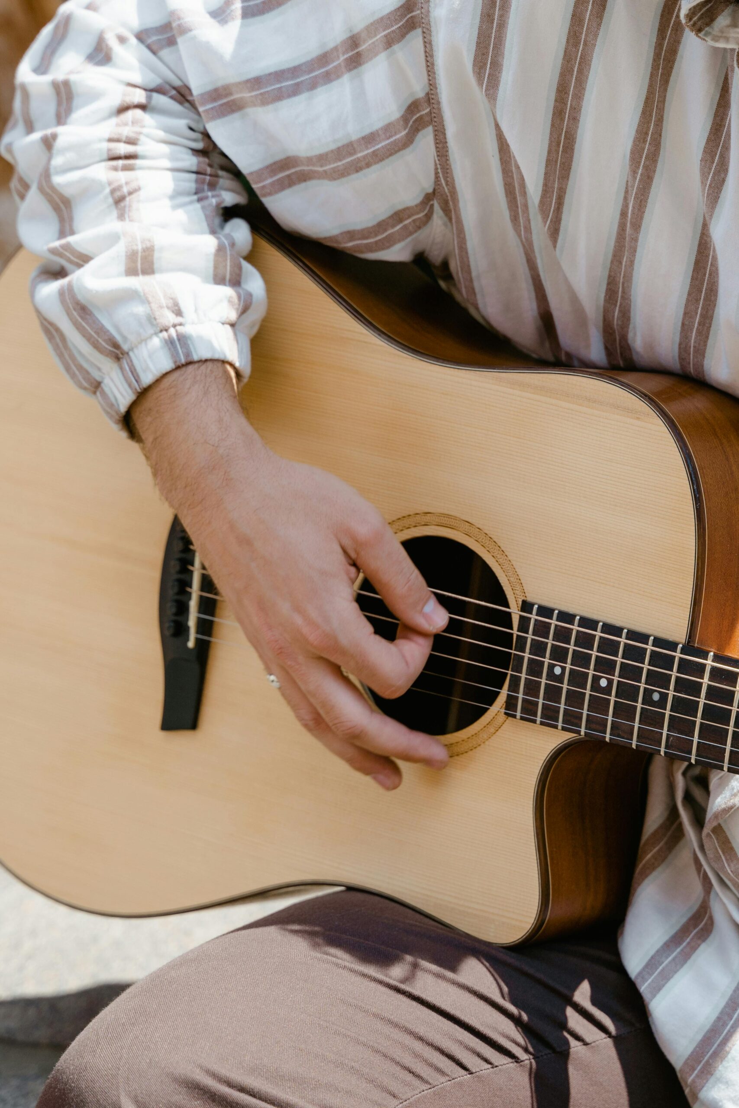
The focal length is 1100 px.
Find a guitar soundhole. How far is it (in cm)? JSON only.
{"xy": [456, 646], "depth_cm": 61.8}
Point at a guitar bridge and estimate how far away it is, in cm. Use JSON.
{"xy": [184, 630], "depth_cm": 67.5}
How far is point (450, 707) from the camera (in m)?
0.620
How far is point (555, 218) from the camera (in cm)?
59.4
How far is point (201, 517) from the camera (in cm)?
61.6
